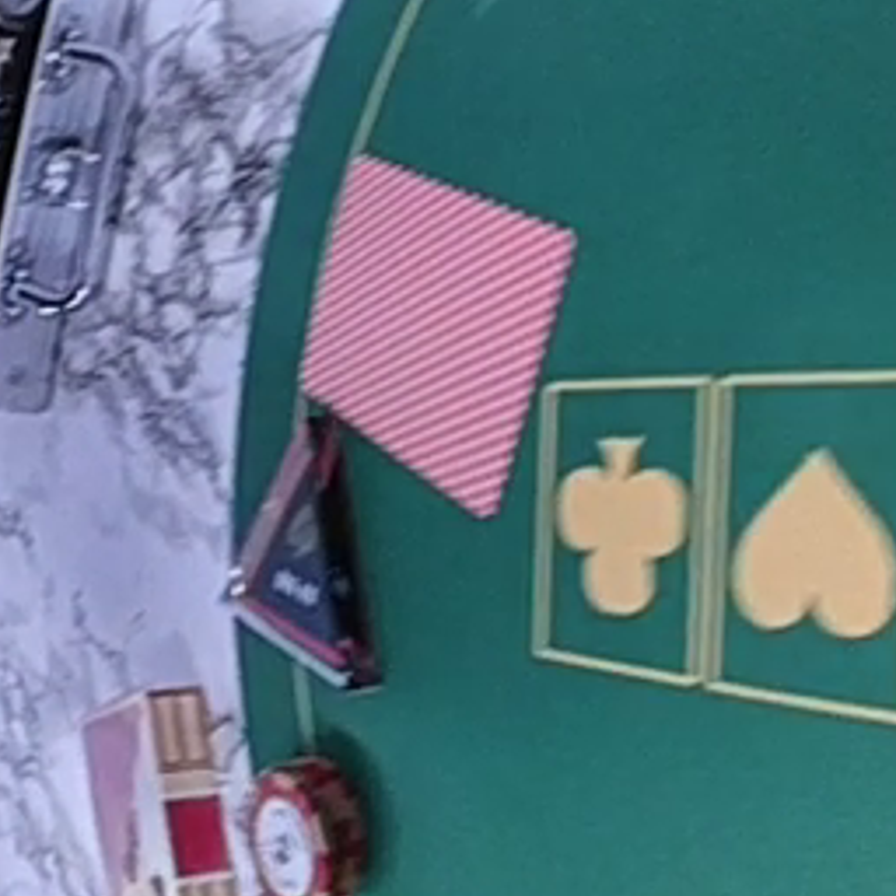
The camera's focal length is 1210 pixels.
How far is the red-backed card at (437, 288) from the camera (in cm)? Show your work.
True size ≈ 6.4 cm
Edge pixels: (389, 454), (464, 195)
Apparent size = sqrt((464 - 389)^2 + (454 - 195)^2) = 270 px
Distance = focal length * true size / apparent size = 1210 * 6.4 / 270 = 28.7 cm
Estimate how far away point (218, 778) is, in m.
0.350
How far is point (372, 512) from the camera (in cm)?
29.0
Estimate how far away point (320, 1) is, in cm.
32.7
